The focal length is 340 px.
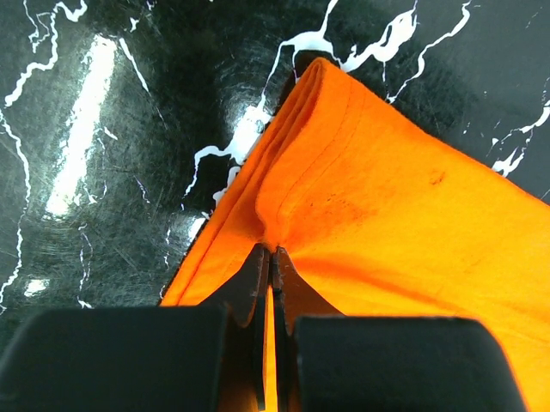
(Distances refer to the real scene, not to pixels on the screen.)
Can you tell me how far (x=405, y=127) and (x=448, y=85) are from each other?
0.099 ft

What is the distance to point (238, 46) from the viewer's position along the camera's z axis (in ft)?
0.38

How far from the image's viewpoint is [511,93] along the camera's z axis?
15.9 centimetres

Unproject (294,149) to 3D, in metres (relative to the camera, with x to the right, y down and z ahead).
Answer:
(0.007, -0.024, 0.133)

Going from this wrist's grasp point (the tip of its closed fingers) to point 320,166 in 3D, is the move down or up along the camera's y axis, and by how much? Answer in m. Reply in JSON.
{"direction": "up", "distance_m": 0.037}

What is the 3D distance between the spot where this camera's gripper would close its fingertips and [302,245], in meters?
0.01

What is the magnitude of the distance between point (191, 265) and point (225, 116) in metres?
0.07

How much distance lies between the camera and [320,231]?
15.3 centimetres

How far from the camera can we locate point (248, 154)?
0.453 ft

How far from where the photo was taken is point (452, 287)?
0.670ft

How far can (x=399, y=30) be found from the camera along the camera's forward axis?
0.13 meters

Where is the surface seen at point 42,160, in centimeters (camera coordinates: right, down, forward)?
(-8.3, -1.7, 11.8)

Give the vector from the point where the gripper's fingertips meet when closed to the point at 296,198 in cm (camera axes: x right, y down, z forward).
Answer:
(1.1, -2.4, -0.7)

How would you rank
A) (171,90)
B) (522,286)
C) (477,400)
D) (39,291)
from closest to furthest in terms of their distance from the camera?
(477,400), (171,90), (39,291), (522,286)

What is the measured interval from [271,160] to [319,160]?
2.0cm

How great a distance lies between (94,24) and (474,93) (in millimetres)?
157

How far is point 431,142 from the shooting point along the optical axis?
0.15 meters

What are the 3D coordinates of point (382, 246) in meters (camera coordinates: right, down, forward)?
(0.054, 0.019, 0.169)

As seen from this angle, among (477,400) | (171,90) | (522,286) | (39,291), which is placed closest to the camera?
(477,400)

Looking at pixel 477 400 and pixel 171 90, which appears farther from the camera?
pixel 171 90

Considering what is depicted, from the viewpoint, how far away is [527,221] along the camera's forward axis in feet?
0.63

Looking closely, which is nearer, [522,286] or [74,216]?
[74,216]

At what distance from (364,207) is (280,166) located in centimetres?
4.6

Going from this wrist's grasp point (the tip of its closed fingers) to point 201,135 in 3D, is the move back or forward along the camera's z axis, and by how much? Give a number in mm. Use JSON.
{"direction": "back", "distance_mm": 20}

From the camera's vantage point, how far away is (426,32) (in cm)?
13.2

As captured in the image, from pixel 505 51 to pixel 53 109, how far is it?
0.18 meters
